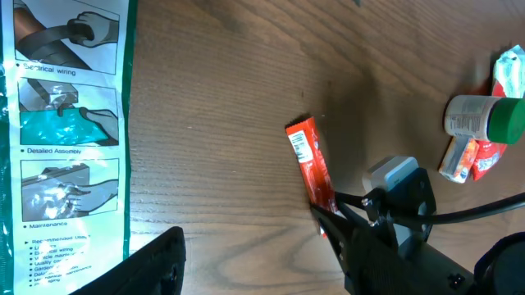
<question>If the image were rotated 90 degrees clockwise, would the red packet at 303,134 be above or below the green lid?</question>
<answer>above</answer>
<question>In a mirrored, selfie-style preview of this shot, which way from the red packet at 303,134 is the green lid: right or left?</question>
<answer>left</answer>
